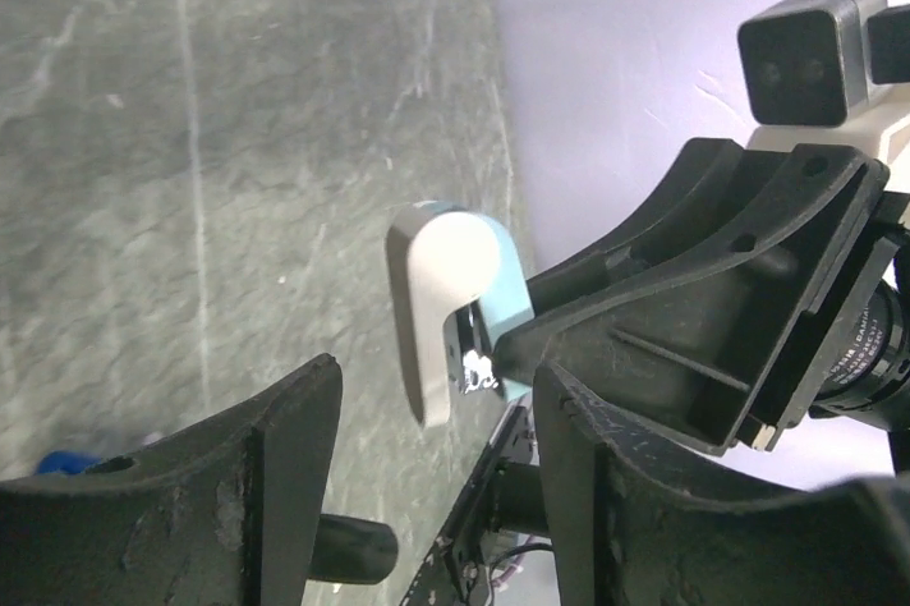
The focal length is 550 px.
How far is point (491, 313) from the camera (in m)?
0.152
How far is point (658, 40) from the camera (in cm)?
55.3
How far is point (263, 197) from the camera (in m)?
0.272
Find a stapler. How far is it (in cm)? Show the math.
Pixel: (460, 295)
Edges: (449, 203), (473, 391)
Span in the image = √((473 - 449)² + (391 - 203)²) = 190 px
Physical span ≈ 5.2 cm
Depth = focal length · physical span / span in the image = 550 · 5.2 / 190 = 15.1 cm
